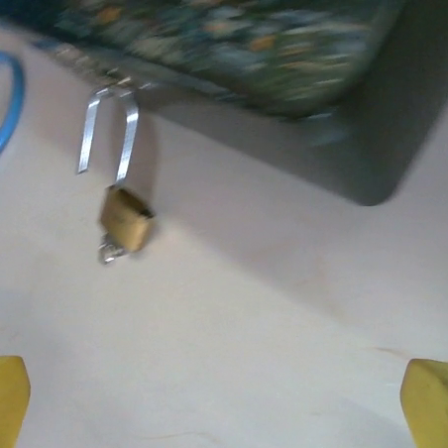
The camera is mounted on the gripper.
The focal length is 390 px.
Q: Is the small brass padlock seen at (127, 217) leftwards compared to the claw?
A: yes
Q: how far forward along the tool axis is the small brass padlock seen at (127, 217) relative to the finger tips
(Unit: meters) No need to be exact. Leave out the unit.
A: 0.12
